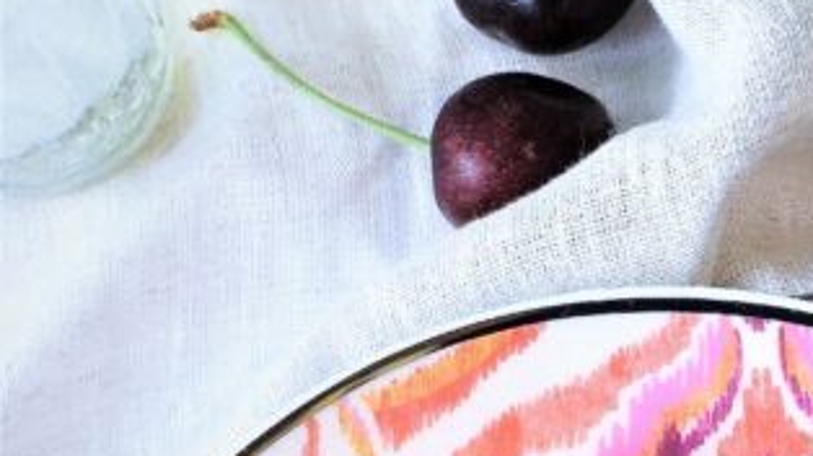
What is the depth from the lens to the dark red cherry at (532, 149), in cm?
48.9
